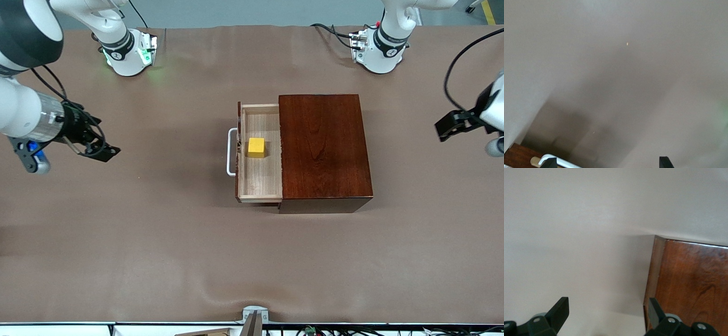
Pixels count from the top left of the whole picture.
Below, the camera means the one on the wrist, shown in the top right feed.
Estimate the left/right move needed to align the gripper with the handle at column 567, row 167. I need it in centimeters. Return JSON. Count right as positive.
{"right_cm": -12.6}
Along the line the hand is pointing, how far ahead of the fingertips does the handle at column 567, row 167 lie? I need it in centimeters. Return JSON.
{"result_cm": 28.1}
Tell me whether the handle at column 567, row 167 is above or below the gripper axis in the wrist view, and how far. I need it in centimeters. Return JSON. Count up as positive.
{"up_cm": -16.3}
